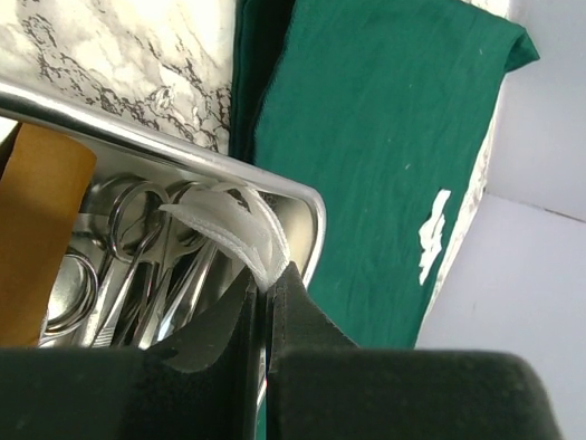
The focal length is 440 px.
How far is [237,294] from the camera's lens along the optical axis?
11.0 centimetres

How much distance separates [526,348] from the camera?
2.827 ft

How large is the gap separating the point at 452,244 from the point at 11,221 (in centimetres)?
82.5

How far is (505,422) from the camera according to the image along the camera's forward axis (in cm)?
3.0

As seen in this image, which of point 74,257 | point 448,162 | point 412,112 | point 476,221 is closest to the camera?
point 74,257

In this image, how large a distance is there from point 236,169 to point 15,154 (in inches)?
2.09

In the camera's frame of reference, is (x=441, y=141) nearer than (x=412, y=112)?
No

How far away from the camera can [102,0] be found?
0.370 feet

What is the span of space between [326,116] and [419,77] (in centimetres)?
13.1

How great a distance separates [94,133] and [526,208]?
103.8 centimetres

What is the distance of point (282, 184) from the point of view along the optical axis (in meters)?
0.136

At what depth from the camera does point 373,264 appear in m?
0.400

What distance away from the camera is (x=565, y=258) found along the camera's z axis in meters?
0.896

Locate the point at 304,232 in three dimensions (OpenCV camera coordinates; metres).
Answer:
(0.004, 0.005, 0.164)

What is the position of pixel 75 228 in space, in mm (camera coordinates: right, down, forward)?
(-64, 2, 129)

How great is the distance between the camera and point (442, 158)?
1.570ft

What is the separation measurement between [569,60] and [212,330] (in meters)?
0.653

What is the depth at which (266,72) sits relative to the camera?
0.551ft

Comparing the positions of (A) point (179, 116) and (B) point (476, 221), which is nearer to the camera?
(A) point (179, 116)

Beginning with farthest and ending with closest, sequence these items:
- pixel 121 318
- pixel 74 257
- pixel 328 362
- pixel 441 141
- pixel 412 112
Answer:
1. pixel 441 141
2. pixel 412 112
3. pixel 121 318
4. pixel 74 257
5. pixel 328 362

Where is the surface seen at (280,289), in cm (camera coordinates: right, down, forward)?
(-0.3, 1.8, 11.3)

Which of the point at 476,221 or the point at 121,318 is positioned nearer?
the point at 121,318

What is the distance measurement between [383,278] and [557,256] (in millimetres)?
640
